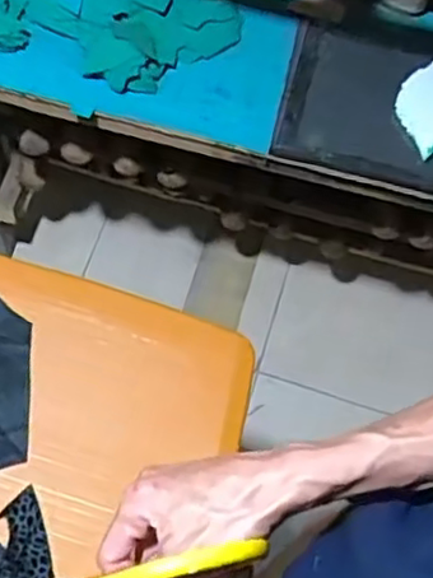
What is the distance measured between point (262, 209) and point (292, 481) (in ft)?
3.034

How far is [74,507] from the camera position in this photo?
0.712 meters

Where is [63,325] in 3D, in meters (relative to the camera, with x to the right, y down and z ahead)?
(-0.158, 0.037, 0.788)

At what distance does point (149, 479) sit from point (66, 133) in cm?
80.8

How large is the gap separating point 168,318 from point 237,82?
43.5cm

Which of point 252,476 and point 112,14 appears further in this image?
point 112,14

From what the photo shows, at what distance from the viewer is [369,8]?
3.772 ft

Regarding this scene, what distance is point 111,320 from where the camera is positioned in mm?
793

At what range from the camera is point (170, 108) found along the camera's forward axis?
1.061m

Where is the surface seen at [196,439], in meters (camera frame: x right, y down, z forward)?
(-0.020, 0.146, 0.756)

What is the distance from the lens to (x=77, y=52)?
41.59 inches

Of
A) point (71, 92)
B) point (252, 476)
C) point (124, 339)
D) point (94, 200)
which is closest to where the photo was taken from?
point (252, 476)

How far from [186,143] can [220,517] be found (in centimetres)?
72.9

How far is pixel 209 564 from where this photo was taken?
1.360ft

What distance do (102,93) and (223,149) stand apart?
7.22 inches

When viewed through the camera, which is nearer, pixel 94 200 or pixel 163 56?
pixel 163 56

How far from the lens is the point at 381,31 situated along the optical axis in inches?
44.78

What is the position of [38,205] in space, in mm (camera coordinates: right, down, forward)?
(-380, -178, 1627)

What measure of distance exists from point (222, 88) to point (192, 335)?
1.442 ft

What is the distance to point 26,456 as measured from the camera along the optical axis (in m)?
0.728

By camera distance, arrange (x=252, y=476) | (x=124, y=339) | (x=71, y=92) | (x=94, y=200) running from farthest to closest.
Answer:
(x=94, y=200), (x=71, y=92), (x=124, y=339), (x=252, y=476)

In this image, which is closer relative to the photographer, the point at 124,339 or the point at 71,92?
the point at 124,339

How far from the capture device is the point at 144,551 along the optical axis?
0.487 metres
